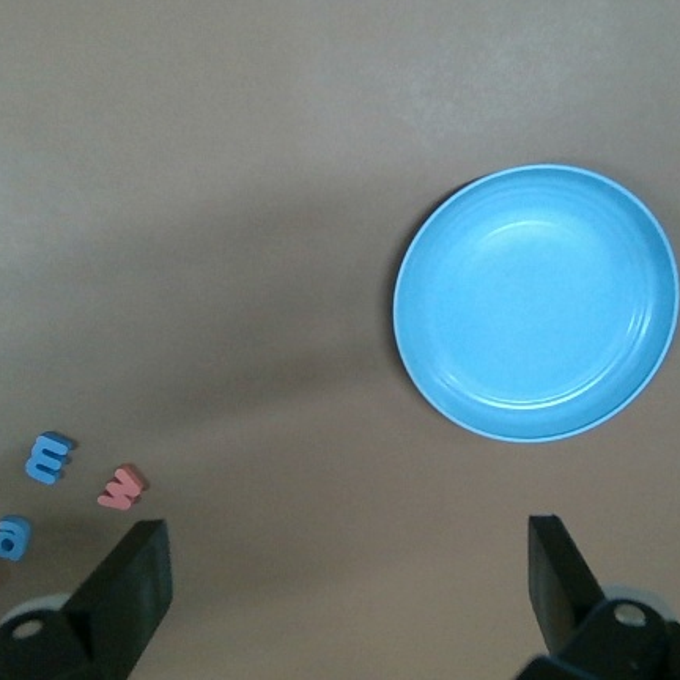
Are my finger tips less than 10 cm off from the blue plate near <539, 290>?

no

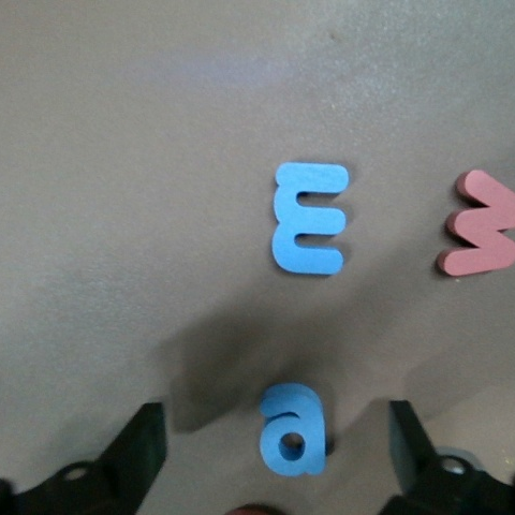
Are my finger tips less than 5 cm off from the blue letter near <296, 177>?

no

